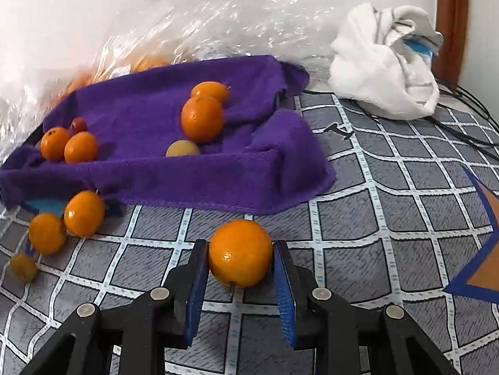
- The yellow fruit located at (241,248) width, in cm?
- around 2.9 centimetres
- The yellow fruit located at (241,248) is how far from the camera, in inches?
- around 4.2 inches
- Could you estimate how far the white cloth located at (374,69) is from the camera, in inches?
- around 7.5 inches
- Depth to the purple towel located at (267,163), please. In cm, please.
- around 14.5 centimetres
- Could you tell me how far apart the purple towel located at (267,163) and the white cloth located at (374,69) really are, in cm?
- around 15.5 centimetres
